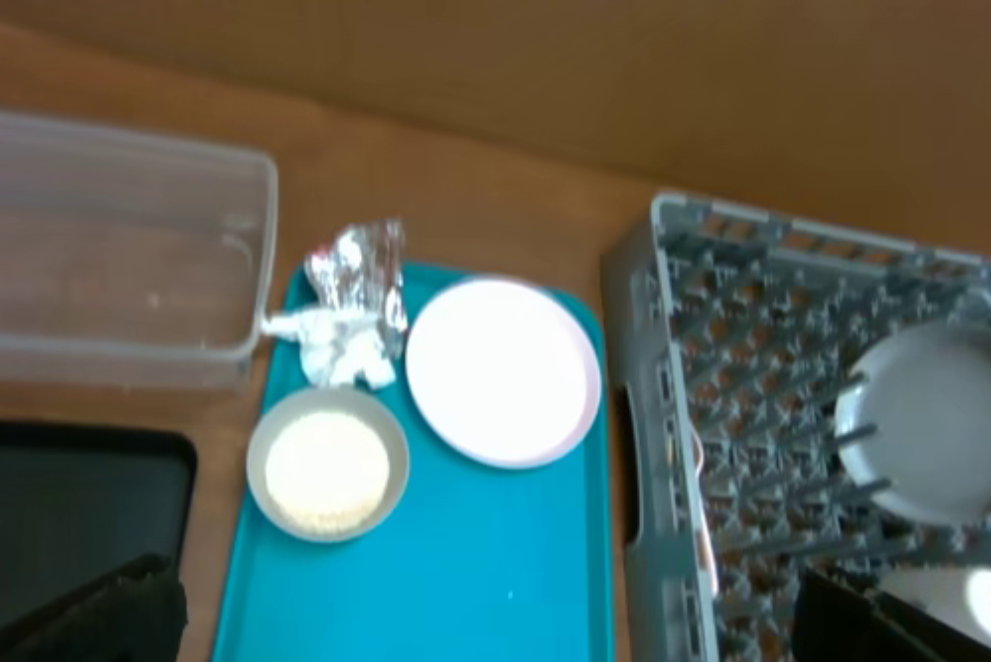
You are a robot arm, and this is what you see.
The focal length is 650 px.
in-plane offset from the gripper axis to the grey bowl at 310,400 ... Left by 0.143 m; down by 0.183 m
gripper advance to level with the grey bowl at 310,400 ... 0.376 m
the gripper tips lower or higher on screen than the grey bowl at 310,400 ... Lower
